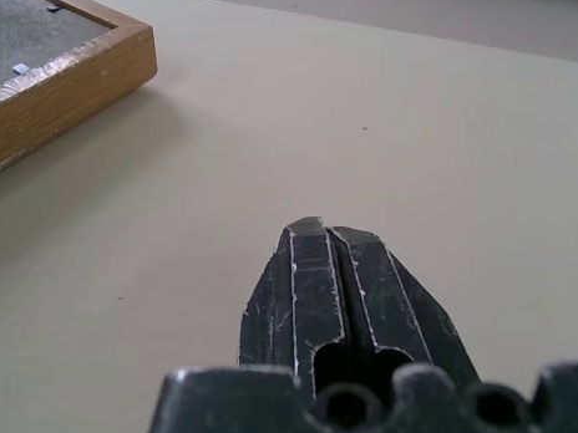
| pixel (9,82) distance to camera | 6.5 in |
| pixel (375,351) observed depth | 2.5 in |
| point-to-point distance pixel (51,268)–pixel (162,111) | 3.2 in |
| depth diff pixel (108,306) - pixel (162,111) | -2.5 in |
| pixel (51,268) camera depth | 5.6 in |
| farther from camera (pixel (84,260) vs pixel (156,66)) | pixel (156,66) |
